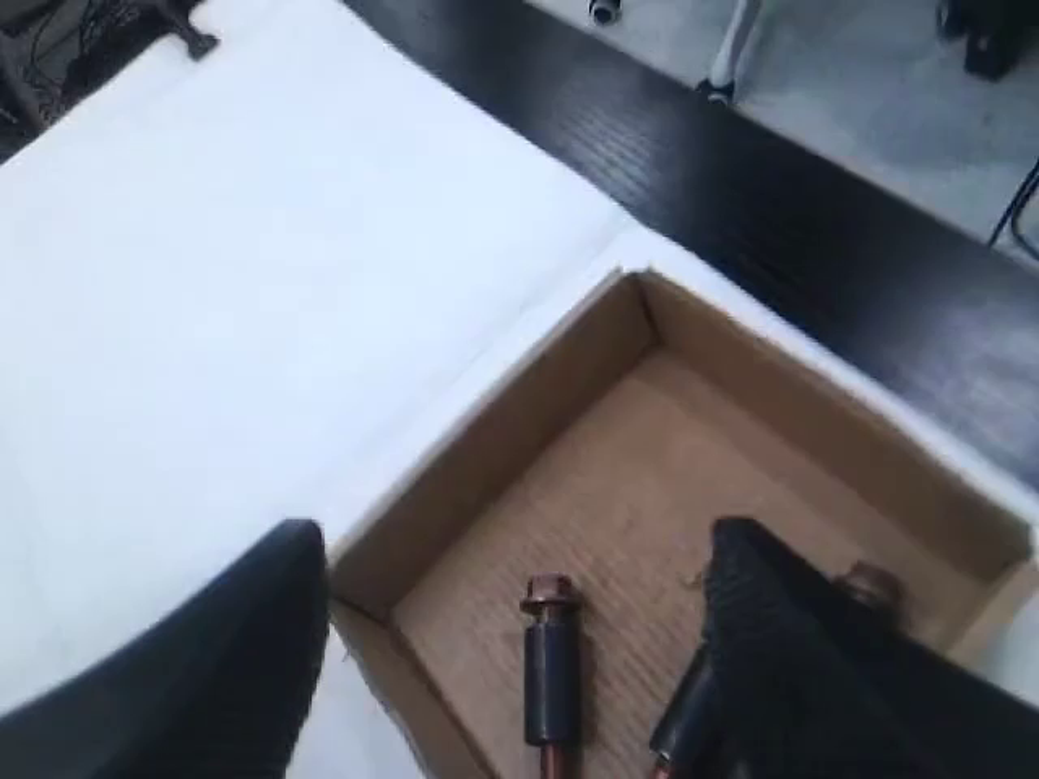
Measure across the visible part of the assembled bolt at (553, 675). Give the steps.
Physical span ≈ 1.9 cm
Edges: (523, 675), (582, 675)
Span in pixels = 582 − 523 = 59 px
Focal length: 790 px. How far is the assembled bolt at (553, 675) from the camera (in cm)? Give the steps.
Distance = focal length × physical span / span in pixels = 790 × 1.9 / 59 = 25.4 cm
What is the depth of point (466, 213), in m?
0.39
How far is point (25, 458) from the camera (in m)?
0.41
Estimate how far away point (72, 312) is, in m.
0.47
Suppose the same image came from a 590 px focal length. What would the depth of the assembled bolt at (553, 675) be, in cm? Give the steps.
Distance = focal length × physical span / span in pixels = 590 × 1.9 / 59 = 19.0 cm
